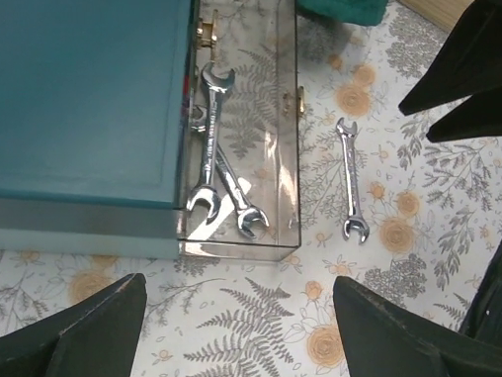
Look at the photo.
After a top-bottom mirror of this image, would the part of the teal cloth at pixel 363,11 sit in the left or right half?
[a] right
[b] left

a

Which image half, left or right, should the arm drop a lid in so it is on the other side from the part of the teal cloth at pixel 363,11?
[a] left
[b] right

a

